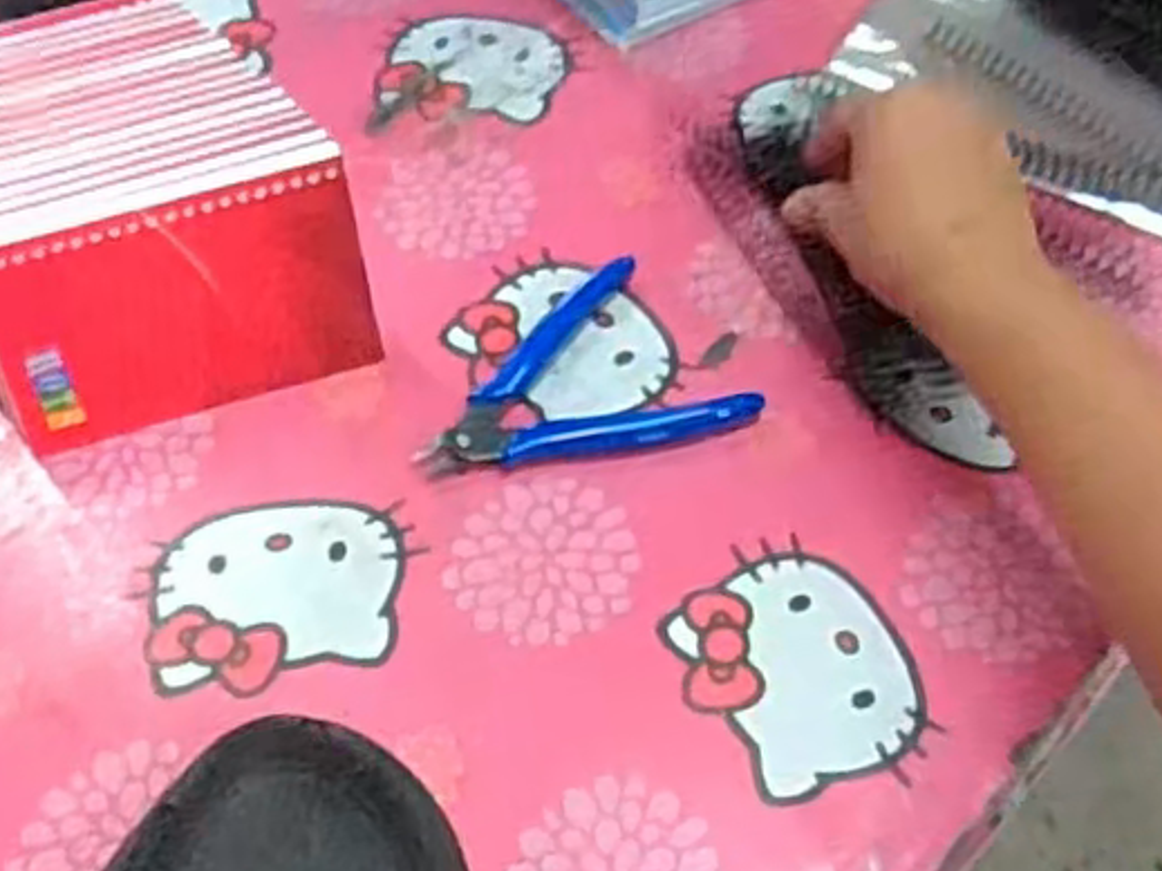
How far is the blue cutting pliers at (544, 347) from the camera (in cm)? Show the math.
Edges: (429, 468), (632, 268)
True span across the line of sight ≈ 10.4 cm
Span in the image = √((632 - 429)² + (468 - 268)²) = 285 px
Focal length ≈ 1370 px
Depth = focal length · true span / span in the image = 1370 · 10.4 / 285 = 50.0 cm
